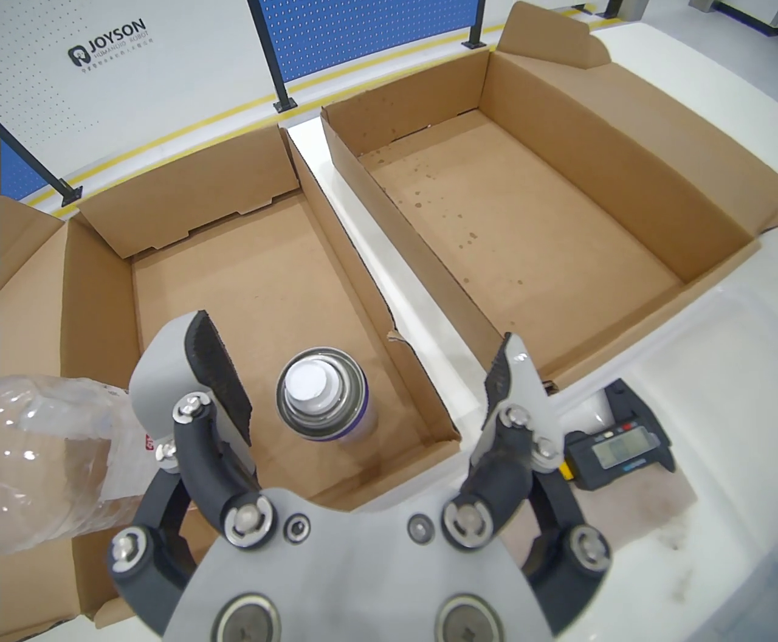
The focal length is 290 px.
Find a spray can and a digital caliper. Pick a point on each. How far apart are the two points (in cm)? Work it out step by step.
Spray can: pixel (322, 394), depth ≈ 11.5 cm
Digital caliper: pixel (614, 449), depth ≈ 18.0 cm
Offset in the image plane ≈ 18.6 cm
Depth offset = 18.0 - 11.5 = 6.5 cm
Straight-line distance = √(offset in the image plane² + depth offset²) = √(18.6² + 6.5²) = 19.7 cm
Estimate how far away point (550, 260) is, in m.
0.26
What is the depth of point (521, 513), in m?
0.18
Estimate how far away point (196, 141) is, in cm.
175.5
